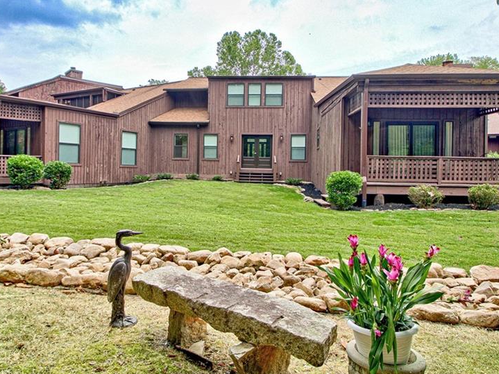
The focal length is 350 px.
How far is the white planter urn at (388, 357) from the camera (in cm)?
164.1
